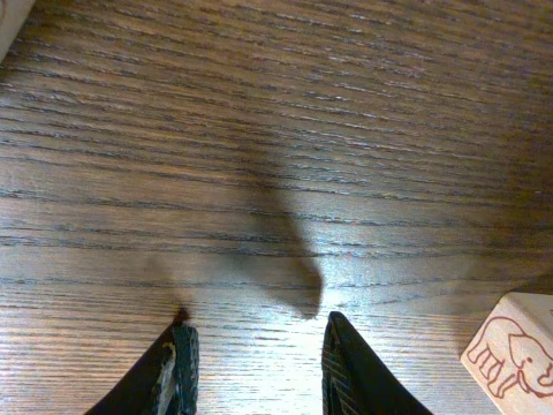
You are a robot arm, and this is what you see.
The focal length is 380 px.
<question>If I crop the image to keep only what lies left of the gripper, will the elephant drawing still be in the crop?</question>
<answer>No</answer>
<question>If the camera pans steadily, which direction, right or left, keeps the elephant drawing in view the longest?</question>
<answer>Right</answer>
<question>Turning the image 90 degrees counterclockwise, in which half would the elephant-printed wooden cube located at [538, 355] land, bottom or top?</question>
<answer>Top</answer>
